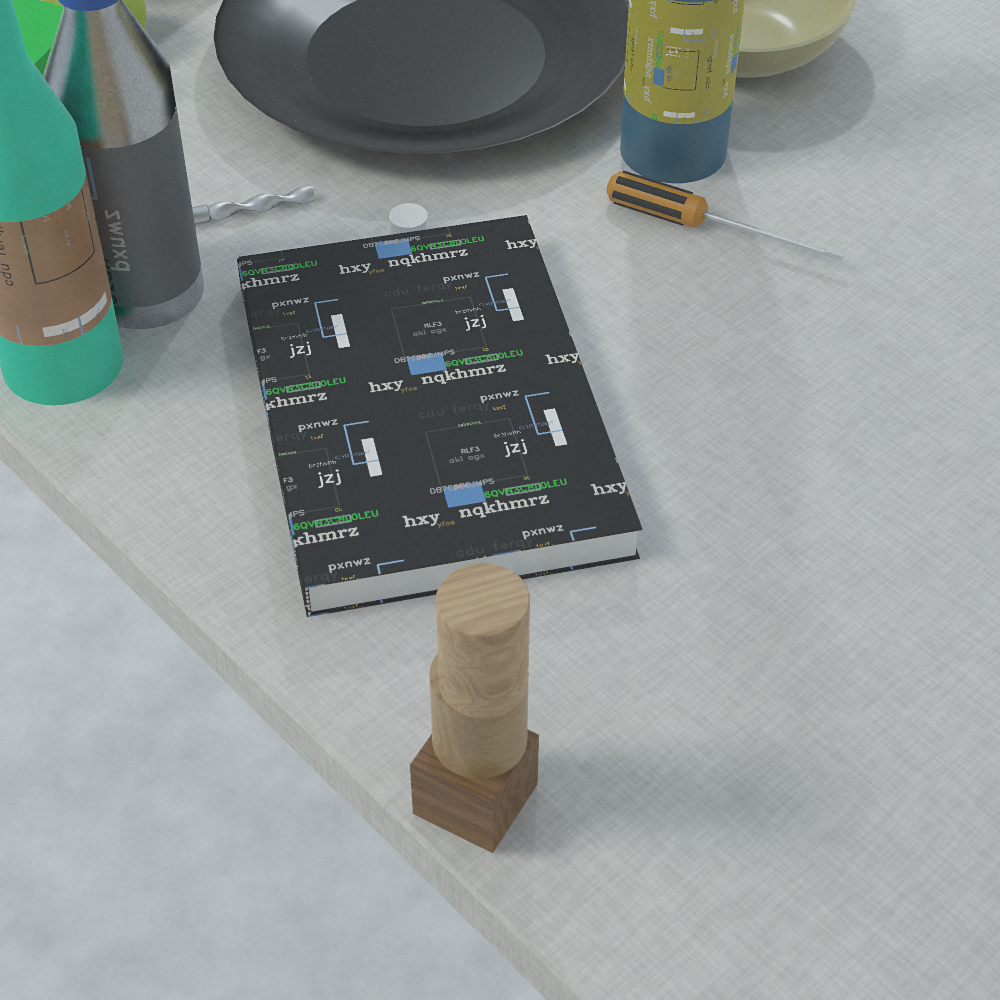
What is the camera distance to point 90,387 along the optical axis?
0.902 metres

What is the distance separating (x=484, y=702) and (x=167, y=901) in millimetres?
1002

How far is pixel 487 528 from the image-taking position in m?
0.822

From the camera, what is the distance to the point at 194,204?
100.5cm

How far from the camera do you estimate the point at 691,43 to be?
0.950m

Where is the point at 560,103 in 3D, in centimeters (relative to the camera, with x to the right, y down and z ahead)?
(3.4, -22.3, 103.9)

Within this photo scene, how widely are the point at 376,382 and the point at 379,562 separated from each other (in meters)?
0.112

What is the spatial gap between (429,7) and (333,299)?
11.28 inches

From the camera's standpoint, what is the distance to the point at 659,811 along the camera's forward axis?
74.9cm

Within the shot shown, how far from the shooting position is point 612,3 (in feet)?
3.597

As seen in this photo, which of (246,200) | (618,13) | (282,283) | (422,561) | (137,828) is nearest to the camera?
(422,561)

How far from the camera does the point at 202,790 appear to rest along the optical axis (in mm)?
1672

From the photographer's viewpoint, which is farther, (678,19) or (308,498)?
(678,19)

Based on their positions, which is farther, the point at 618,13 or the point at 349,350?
the point at 618,13

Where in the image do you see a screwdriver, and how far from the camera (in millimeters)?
(682, 207), 982 millimeters

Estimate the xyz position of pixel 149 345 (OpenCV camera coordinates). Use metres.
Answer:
(-0.177, -0.078, 0.931)

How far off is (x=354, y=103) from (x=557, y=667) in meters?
0.413

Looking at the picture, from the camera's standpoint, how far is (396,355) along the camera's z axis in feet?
2.940
